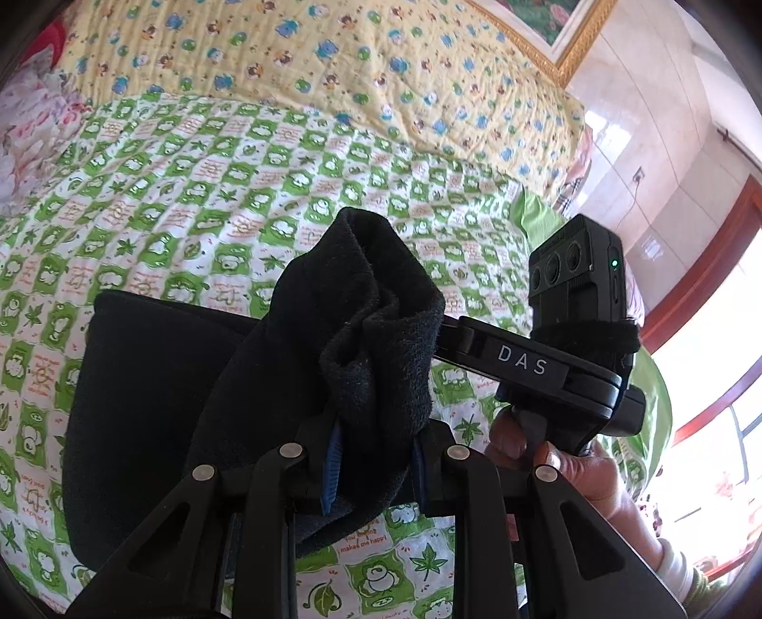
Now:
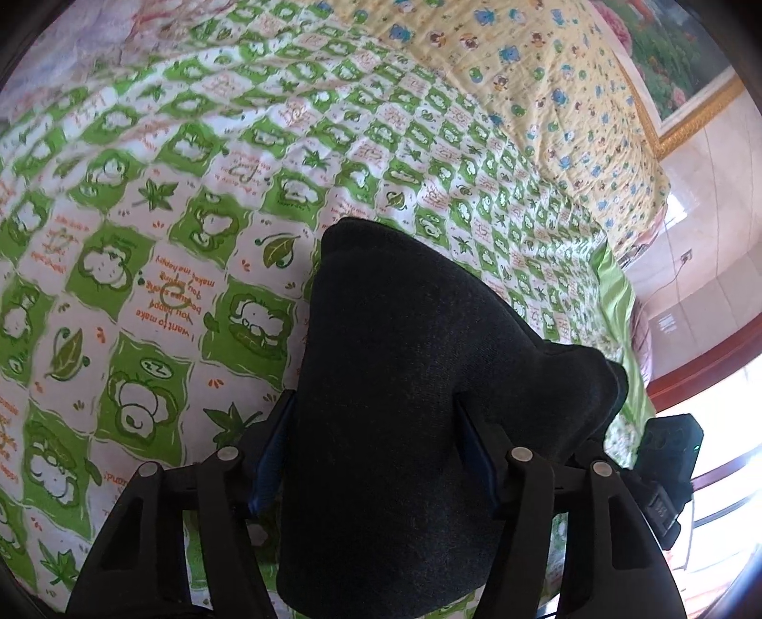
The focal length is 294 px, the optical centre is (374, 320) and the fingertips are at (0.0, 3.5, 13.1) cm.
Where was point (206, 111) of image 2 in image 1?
[58, 241]
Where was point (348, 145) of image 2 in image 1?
[157, 219]
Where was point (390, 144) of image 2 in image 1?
[201, 199]
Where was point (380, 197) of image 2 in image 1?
[177, 255]
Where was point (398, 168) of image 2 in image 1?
[206, 218]
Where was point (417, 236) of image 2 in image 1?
[209, 275]
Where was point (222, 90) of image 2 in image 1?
[71, 215]
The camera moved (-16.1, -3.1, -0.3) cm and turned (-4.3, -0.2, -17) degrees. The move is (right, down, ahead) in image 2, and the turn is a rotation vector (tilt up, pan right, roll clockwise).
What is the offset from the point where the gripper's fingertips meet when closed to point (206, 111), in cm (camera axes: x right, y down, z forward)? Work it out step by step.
Same point in image 1: (58, 241)
Lens distortion: too large to triangulate
Depth by eye ≈ 15.0 cm
Right of the camera ≈ -12.5 cm
Down from the camera ≈ -15.5 cm
Offset = (right, down, depth) − fingertips = (-12.5, -15.5, 15.0) − (0.0, 3.5, 13.1) = (-12.5, -19.0, 1.9) cm
If I closed now, would that point be between the fingertips? no
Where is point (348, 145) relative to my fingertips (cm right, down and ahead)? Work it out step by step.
Same point in image 1: (157, 219)
Lens distortion: too large to triangulate
Depth by eye ≈ 22.6 cm
Right of the camera ≈ -2.3 cm
Down from the camera ≈ -15.4 cm
Offset = (right, down, depth) − fingertips = (-2.3, -15.4, 22.6) − (0.0, 3.5, 13.1) = (-2.3, -18.9, 9.5) cm
If I closed now, would that point be between the fingertips? no
